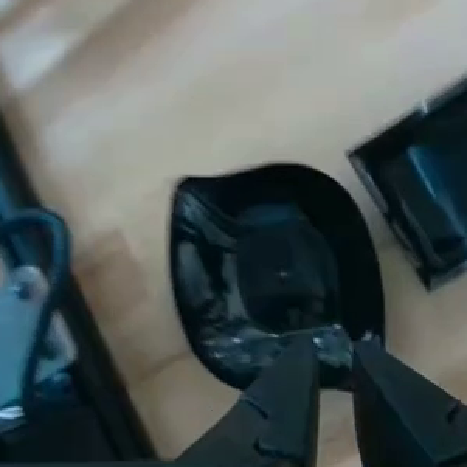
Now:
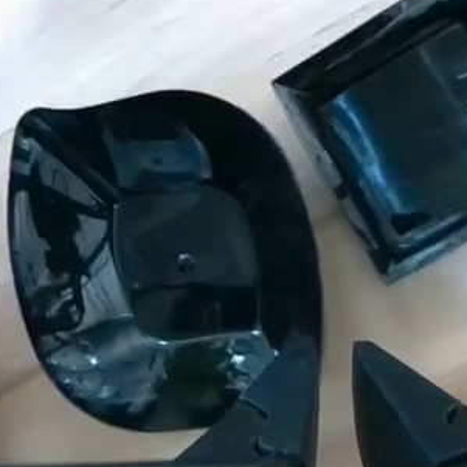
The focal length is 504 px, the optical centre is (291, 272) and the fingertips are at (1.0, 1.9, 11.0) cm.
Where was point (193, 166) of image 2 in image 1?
[292, 212]
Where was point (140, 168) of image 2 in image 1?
[259, 215]
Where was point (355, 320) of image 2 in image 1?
[407, 316]
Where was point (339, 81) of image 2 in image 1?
[394, 149]
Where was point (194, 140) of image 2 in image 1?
[296, 197]
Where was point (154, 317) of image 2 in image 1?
[263, 317]
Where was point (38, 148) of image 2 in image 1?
[191, 205]
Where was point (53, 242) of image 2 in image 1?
[210, 272]
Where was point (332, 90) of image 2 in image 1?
[389, 156]
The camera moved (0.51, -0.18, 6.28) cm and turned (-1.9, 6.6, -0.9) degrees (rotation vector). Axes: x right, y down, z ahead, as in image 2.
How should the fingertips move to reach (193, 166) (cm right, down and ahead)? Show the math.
Same point in image 1: (292, 212)
Lens distortion: small
Corrected for the turn = (292, 212) rotated by (1.9, -6.6, 0.9) degrees = (235, 194)
Parallax in x = 235 - 193 = 42 px
Pixels from centre = 235 - 291 = -56 px
Depth = (focal length * move right - pixels from centre * move ahead) / parallax = (504 * 0.51 - (-56) * 6.28) / 42 = (257.04 - (-351.68)) / 42 = 608.72 / 42 = 14.5 cm
Right of the camera = (x - centre x) * depth / focal length = (193 - 291) * 14.5 / 504 = -2.8 cm
Down from the camera = (y - centre y) * depth / focal length = (166 - 272) * 14.5 / 504 = -3.0 cm
From the fingertips = (right, down, depth) - fingertips = (-2.8, -3.0, 14.5) - (1.0, 1.9, 11.0) = (-3.8, -4.9, 3.5) cm
Between the fingers? no
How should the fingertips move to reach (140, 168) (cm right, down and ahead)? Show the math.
Same point in image 1: (259, 215)
Lens distortion: small
Corrected for the turn = (259, 215) rotated by (1.9, -6.6, 0.9) degrees = (201, 196)
Parallax in x = 201 - 140 = 61 px
Pixels from centre = 201 - 291 = -90 px
Depth = (focal length * move right - pixels from centre * move ahead) / parallax = (504 * 0.51 - (-90) * 6.28) / 61 = (257.04 - (-565.2)) / 61 = 822.24 / 61 = 13.5 cm
Right of the camera = (x - centre x) * depth / focal length = (140 - 291) * 13.5 / 504 = -4.0 cm
Down from the camera = (y - centre y) * depth / focal length = (168 - 272) * 13.5 / 504 = -2.8 cm
From the fingertips = (right, down, depth) - fingertips = (-4.0, -2.8, 13.5) - (1.0, 1.9, 11.0) = (-5.0, -4.7, 2.5) cm
Between the fingers? no
